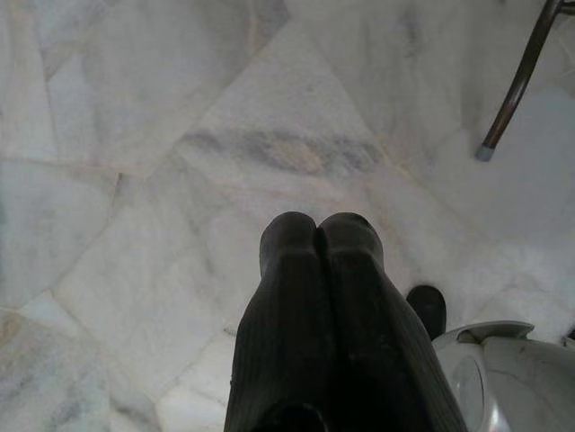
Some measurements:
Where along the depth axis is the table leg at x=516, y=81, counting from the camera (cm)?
53.2

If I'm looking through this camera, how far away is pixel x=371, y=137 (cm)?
64.8

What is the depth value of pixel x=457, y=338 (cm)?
32.4

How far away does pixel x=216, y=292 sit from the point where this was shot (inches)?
26.2

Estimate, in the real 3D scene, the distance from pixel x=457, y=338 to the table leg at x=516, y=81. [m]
0.410

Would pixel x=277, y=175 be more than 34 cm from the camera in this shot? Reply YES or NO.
YES.

